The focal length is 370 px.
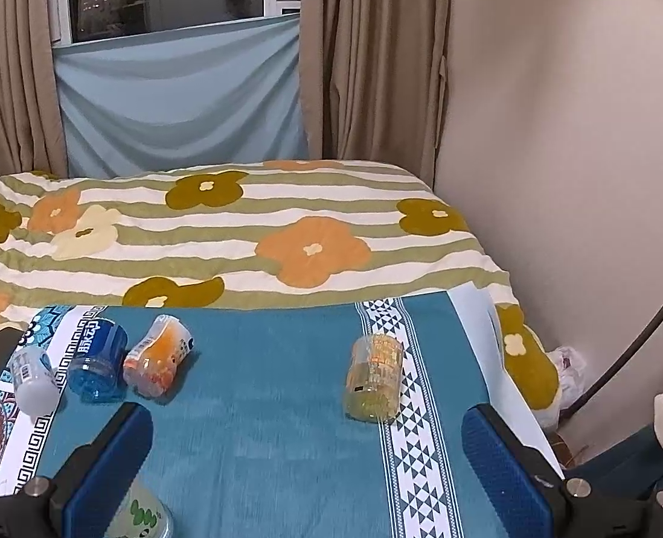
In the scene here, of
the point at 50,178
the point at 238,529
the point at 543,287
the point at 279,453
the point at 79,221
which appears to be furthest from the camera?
the point at 50,178

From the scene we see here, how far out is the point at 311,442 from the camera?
0.350 m

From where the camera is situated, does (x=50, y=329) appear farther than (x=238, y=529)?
Yes

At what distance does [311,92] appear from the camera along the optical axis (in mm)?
1347

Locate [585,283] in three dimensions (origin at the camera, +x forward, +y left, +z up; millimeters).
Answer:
(739, -610, -20)

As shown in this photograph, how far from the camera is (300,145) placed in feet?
5.212

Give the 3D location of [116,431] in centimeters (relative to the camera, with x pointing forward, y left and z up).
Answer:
(7.8, 5.6, -4.1)

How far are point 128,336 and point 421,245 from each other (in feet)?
2.381

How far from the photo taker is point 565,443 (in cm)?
73.1

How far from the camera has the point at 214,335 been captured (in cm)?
45.8

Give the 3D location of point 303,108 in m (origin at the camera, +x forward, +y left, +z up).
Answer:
(1.401, 0.103, 0.652)

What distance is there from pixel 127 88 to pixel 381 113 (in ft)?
3.492

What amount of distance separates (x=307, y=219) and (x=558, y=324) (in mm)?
739

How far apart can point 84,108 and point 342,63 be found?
1.101 metres

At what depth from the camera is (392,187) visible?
1.241 meters

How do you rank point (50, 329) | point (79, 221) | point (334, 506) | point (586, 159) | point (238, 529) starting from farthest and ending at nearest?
point (79, 221)
point (586, 159)
point (50, 329)
point (334, 506)
point (238, 529)

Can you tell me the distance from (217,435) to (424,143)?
1385 millimetres

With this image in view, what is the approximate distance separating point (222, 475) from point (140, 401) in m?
0.136

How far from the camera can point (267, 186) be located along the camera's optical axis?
1.154 meters

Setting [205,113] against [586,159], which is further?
[205,113]

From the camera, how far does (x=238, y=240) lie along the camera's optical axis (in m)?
0.943

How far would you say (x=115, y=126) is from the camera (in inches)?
52.73

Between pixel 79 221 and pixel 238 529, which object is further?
pixel 79 221
